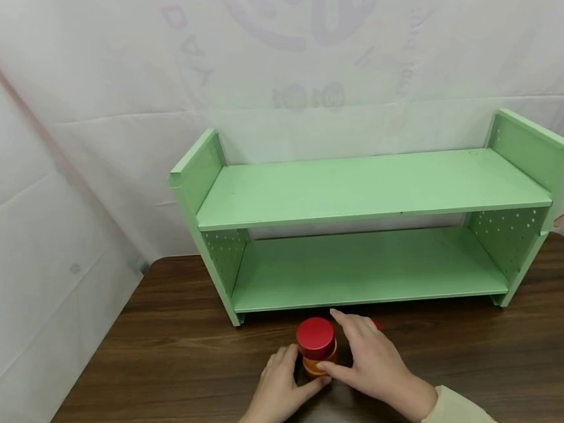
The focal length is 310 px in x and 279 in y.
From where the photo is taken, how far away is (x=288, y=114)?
1.659 feet

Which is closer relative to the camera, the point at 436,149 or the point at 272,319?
the point at 436,149

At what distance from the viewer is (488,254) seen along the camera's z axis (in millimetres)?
557

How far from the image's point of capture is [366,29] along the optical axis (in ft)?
1.322

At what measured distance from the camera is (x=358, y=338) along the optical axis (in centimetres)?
39.8

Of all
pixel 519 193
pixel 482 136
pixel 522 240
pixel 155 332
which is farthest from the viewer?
pixel 155 332

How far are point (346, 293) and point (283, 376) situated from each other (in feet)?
0.598

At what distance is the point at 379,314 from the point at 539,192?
35.9 centimetres

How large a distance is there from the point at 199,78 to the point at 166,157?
0.174 m

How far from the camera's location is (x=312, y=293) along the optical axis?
561 millimetres

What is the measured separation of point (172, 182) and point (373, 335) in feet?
1.120

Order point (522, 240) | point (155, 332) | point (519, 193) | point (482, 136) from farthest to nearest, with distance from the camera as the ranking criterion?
point (155, 332), point (482, 136), point (522, 240), point (519, 193)

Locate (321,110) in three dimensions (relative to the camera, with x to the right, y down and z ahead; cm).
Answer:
(6.4, -18.3, 49.1)

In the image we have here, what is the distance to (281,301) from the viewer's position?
1.829ft

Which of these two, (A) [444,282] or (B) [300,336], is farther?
(A) [444,282]

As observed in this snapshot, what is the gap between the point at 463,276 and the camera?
536 mm

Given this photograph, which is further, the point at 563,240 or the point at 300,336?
the point at 563,240

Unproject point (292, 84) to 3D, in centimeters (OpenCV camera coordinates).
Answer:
(1.5, -21.5, 46.7)

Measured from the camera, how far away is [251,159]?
22.57 inches

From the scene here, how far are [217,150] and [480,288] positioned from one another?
54.3 cm

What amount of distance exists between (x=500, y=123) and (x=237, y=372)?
25.21 inches

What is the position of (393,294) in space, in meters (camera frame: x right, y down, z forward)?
(0.199, 0.166, 0.530)

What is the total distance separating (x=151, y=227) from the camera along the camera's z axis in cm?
71.5
